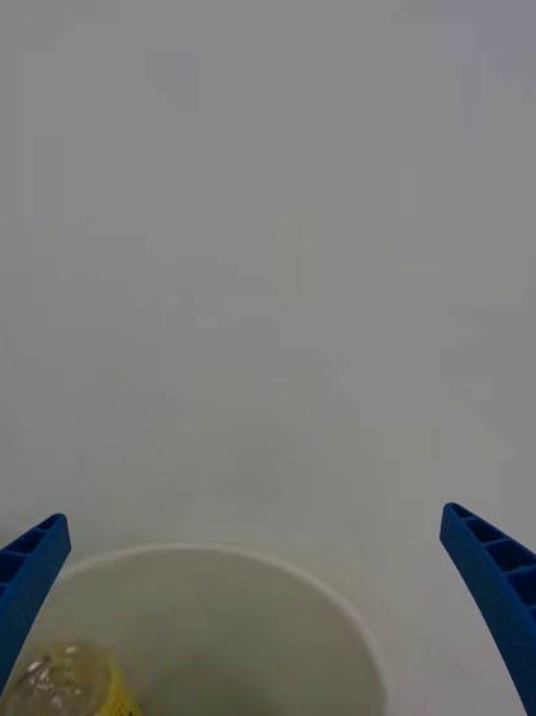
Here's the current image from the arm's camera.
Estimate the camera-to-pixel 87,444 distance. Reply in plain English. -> The distance between the lens and pixel 87,444 is 36.5 centimetres.
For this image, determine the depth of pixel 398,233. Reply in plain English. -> Seen from the camera, pixel 398,233 lies at a depth of 36.0 centimetres.
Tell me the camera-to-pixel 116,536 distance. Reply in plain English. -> The camera sees pixel 116,536 at a depth of 36.0 centimetres.
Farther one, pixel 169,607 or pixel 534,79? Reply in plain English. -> Comparing pixel 169,607 with pixel 534,79, the object at greater depth is pixel 534,79.
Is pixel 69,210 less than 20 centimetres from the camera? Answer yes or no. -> no
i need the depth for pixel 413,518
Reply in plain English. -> Pixel 413,518 sits 34.8 centimetres from the camera.
